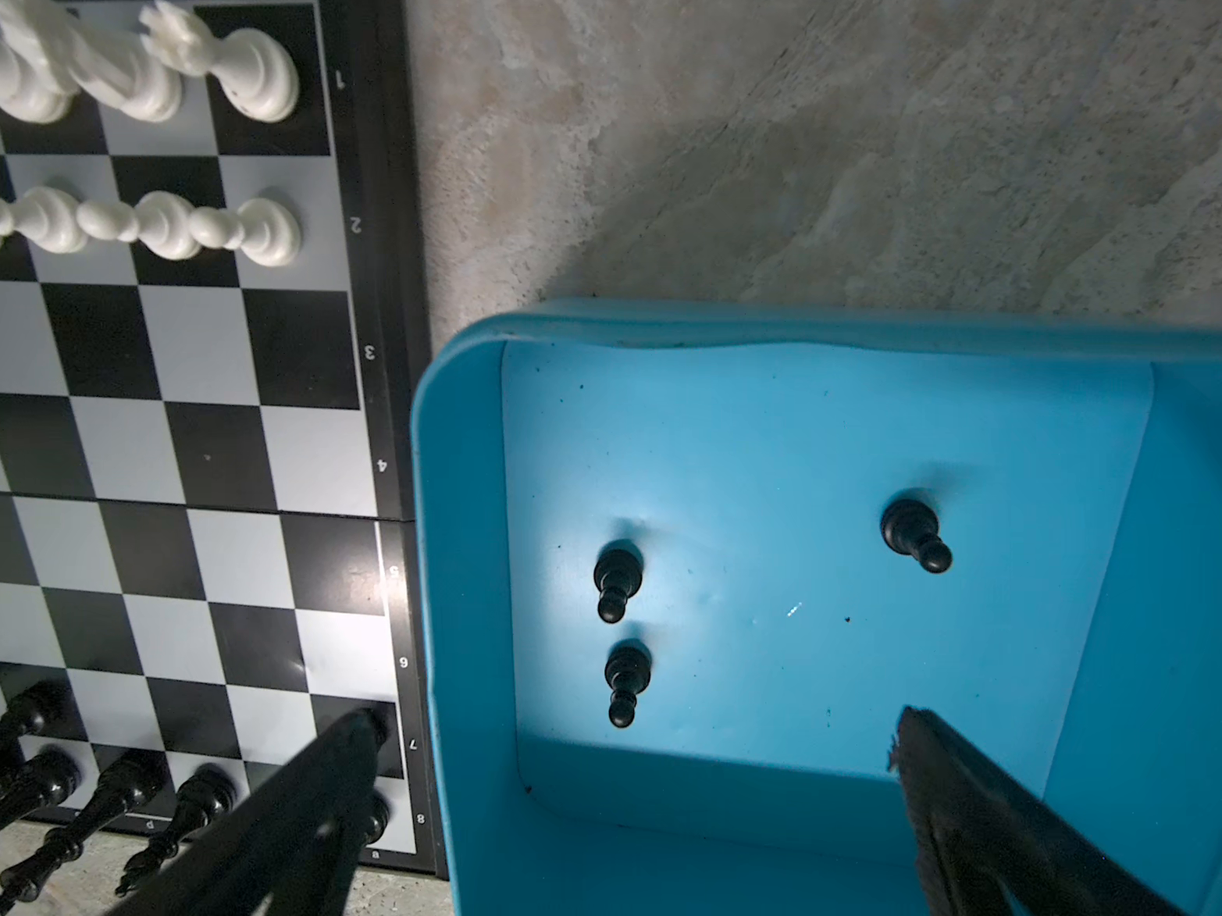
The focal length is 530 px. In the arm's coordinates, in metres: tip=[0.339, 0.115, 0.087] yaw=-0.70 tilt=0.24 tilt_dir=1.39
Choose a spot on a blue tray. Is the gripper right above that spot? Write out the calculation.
Blue tray: at (1129, 640)
Going straight down, the gripper lands at: (654, 540)
Error right in the picture ≈ 0.135 m
Error up in the picture ≈ -0.016 m
Picture right, in the arm's axes = (cos(yaw), sin(yaw)) = (cos(-0.70), sin(-0.70)) = (0.765, -0.644)
Picture up, in the arm's axes = (-sin(yaw), cos(yaw)) = (0.644, 0.765)
Move = error right · picture right + error up · picture up = 0.135 · (0.765, -0.644) + (-0.016) · (0.644, 0.765) = (0.093, -0.099) m
Target = tip + move = (0.339, 0.115) + (0.093, -0.099) = (0.432, 0.016) m
Distance to move = √(0.093² + (-0.099)²) = 0.136 m
Lined up (within 0.02 m)? 0.136 ≥ 0.02, so no
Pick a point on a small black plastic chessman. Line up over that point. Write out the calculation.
Small black plastic chessman: at (46, 781)
Going straight down, the gripper lands at: (654, 540)
Error right in the picture ≈ -0.227 m
Error up in the picture ≈ -0.095 m
Picture right, in the arm's axes = (cos(yaw), sin(yaw)) = (cos(-0.70), sin(-0.70)) = (0.765, -0.644)
Picture up, in the arm's axes = (-sin(yaw), cos(yaw)) = (0.644, 0.765)
Move = error right · picture right + error up · picture up = -0.227 · (0.765, -0.644) + (-0.095) · (0.644, 0.765) = (-0.235, 0.074) m
Target = tip + move = (0.339, 0.115) + (-0.235, 0.074) = (0.104, 0.189) m
Distance to move = √((-0.235)² + 0.074²) = 0.246 m
Lined up already (within 0.02 m)? 0.246 ≥ 0.02, so no
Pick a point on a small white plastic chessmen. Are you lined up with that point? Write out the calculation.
Small white plastic chessmen: at (249, 62)
Going straight down, the gripper lands at: (654, 540)
Error right in the picture ≈ -0.094 m
Error up in the picture ≈ 0.121 m
Picture right, in the arm's axes = (cos(yaw), sin(yaw)) = (cos(-0.70), sin(-0.70)) = (0.765, -0.644)
Picture up, in the arm's axes = (-sin(yaw), cos(yaw)) = (0.644, 0.765)
Move = error right · picture right + error up · picture up = -0.094 · (0.765, -0.644) + 0.121 · (0.644, 0.765) = (0.006, 0.153) m
Target = tip + move = (0.339, 0.115) + (0.006, 0.153) = (0.345, 0.268) m
Distance to move = √(0.006² + 0.153²) = 0.153 m
Lined up (within 0.02 m)? 0.153 ≥ 0.02, so no
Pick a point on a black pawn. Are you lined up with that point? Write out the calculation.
Black pawn: at (910, 523)
Going straight down, the gripper lands at: (654, 540)
Error right in the picture ≈ 0.073 m
Error up in the picture ≈ 0.012 m
Picture right, in the arm's axes = (cos(yaw), sin(yaw)) = (cos(-0.70), sin(-0.70)) = (0.765, -0.644)
Picture up, in the arm's axes = (-sin(yaw), cos(yaw)) = (0.644, 0.765)
Move = error right · picture right + error up · picture up = 0.073 · (0.765, -0.644) + 0.012 · (0.644, 0.765) = (0.064, -0.038) m
Target = tip + move = (0.339, 0.115) + (0.064, -0.038) = (0.403, 0.077) m
Distance to move = √(0.064² + (-0.038)²) = 0.074 m
Lined up (within 0.02 m)? 0.074 ≥ 0.02, so no
